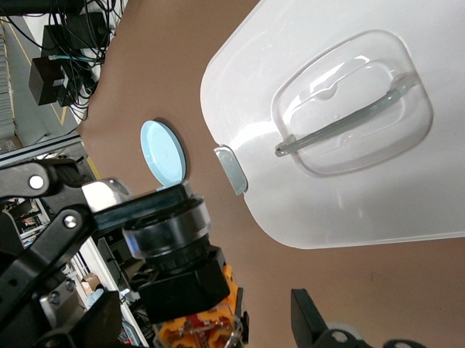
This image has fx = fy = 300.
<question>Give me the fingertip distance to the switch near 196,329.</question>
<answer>Approximately 4.8 centimeters</answer>
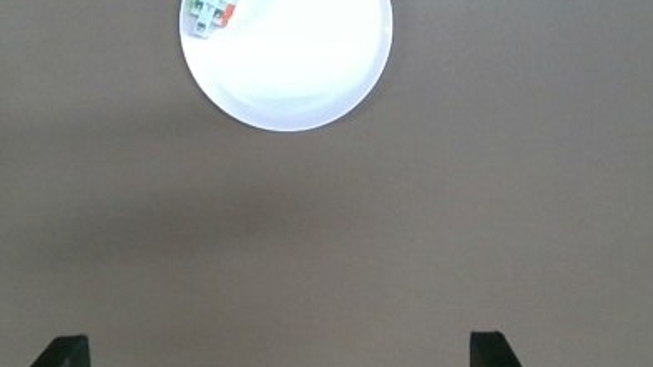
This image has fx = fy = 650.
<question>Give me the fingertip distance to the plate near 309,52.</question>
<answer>Approximately 42.8 centimeters</answer>
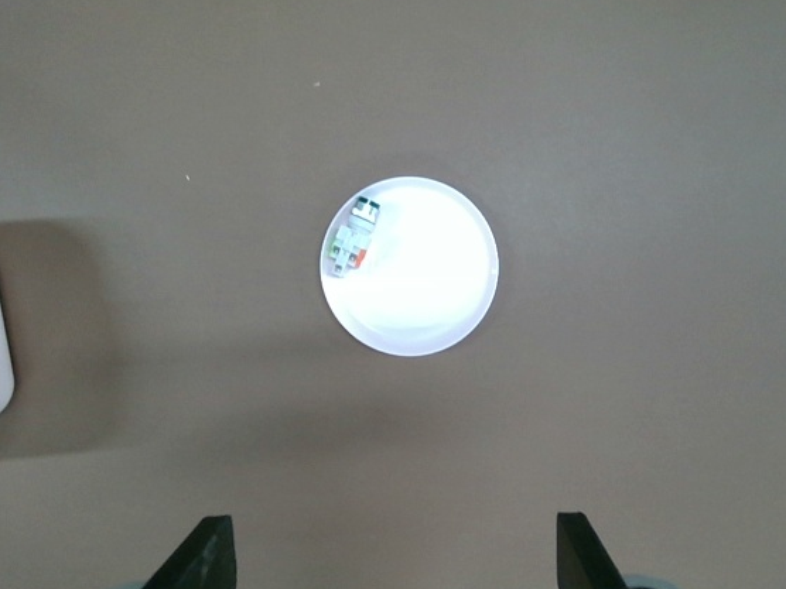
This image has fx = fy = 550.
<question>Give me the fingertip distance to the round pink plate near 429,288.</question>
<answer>Approximately 43.2 centimeters</answer>
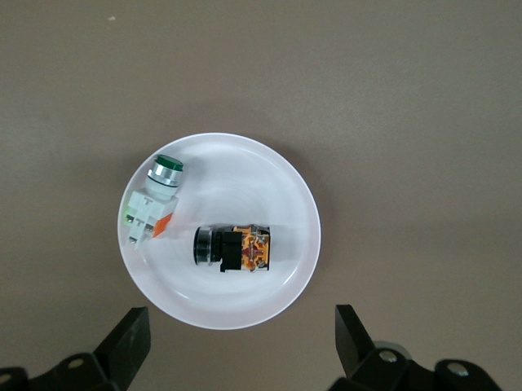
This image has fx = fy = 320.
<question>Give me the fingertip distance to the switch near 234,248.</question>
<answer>Approximately 11.2 centimeters</answer>
